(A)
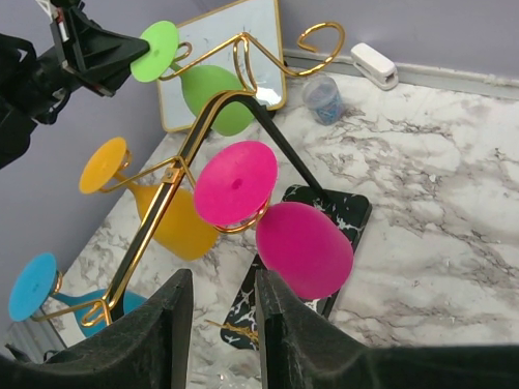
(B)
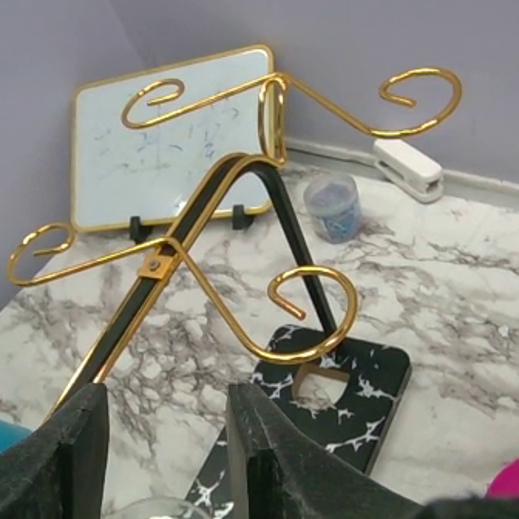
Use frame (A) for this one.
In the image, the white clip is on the right.
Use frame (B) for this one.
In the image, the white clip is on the right.
